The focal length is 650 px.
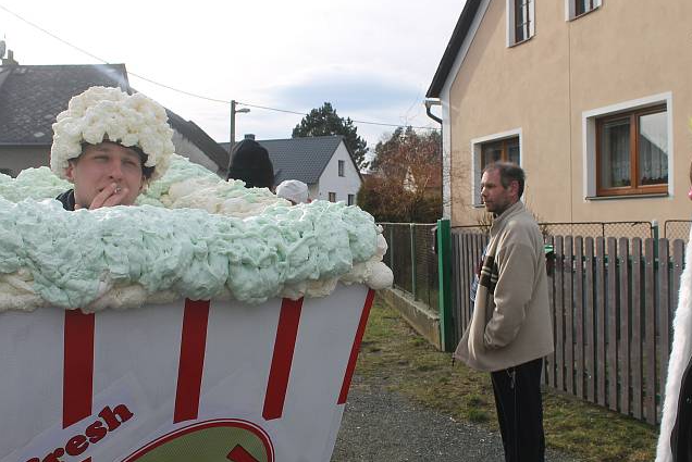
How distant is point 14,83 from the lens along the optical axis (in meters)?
26.2

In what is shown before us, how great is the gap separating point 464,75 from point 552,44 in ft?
8.61

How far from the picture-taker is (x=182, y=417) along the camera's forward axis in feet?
3.42

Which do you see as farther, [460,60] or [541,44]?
[460,60]

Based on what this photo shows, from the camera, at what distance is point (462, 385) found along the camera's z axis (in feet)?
18.8

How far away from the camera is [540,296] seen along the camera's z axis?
3457 millimetres

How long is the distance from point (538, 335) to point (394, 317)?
6717 millimetres

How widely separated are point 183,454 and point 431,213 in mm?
15402

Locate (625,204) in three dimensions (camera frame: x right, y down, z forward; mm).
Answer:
(3748, -350, 8639)

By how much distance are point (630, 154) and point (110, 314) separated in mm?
8984

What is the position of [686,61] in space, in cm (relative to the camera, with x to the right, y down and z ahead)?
(408, -204, 770)

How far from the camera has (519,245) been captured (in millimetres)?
3321

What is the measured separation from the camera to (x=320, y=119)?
68.0 metres

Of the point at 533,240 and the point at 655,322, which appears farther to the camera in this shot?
the point at 655,322

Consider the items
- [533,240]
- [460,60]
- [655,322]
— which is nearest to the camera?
[533,240]

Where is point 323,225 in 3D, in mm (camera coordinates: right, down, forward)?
(-38, -9, 1115)

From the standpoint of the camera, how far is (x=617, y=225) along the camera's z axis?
8.70m

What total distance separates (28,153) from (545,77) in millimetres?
18971

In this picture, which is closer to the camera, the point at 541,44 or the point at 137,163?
the point at 137,163

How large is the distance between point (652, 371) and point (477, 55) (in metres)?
8.77

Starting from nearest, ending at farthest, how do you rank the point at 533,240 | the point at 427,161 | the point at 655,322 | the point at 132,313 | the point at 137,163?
the point at 132,313, the point at 137,163, the point at 533,240, the point at 655,322, the point at 427,161

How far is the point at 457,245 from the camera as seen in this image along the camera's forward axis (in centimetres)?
699

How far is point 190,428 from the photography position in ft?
3.47
